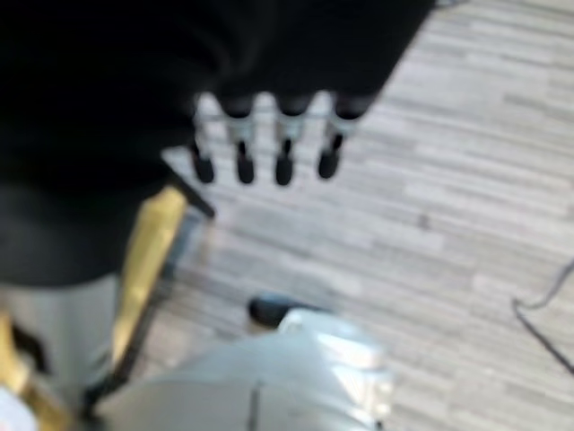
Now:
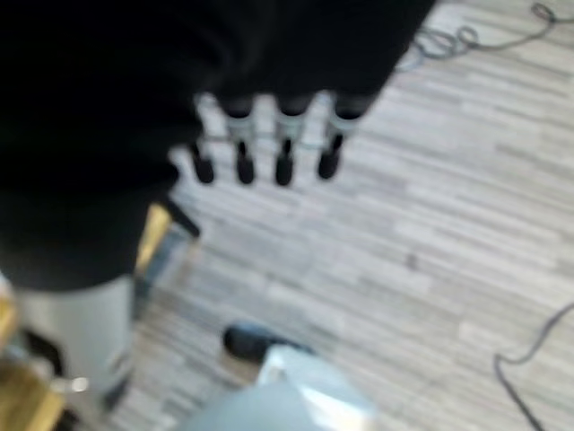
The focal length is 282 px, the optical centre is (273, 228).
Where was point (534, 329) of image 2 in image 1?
[547, 276]
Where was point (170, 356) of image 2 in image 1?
[201, 329]
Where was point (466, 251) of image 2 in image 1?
[477, 207]
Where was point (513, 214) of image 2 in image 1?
[523, 165]
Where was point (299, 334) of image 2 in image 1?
[318, 299]
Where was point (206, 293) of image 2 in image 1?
[227, 269]
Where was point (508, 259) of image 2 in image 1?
[519, 210]
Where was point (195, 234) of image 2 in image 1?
[211, 216]
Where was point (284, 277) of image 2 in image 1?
[300, 248]
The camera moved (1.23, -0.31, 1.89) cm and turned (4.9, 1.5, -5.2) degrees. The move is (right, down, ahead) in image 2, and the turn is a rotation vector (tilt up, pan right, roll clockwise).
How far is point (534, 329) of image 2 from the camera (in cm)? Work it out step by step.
In image 1: (547, 276)
Lens distortion: small
Without the rotation = (547, 276) rotated by (-4.9, -1.5, 5.2) degrees = (532, 324)
Parallax in y = 324 - 329 = -5 px, too small to triangulate
Depth by eye: about 53.9 cm
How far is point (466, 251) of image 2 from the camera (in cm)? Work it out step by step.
In image 1: (477, 207)
Lens distortion: small
Without the rotation = (477, 207) rotated by (-4.9, -1.5, 5.2) degrees = (466, 249)
Parallax in y = 249 - 251 = -2 px, too small to triangulate
Depth by eye: about 60.3 cm
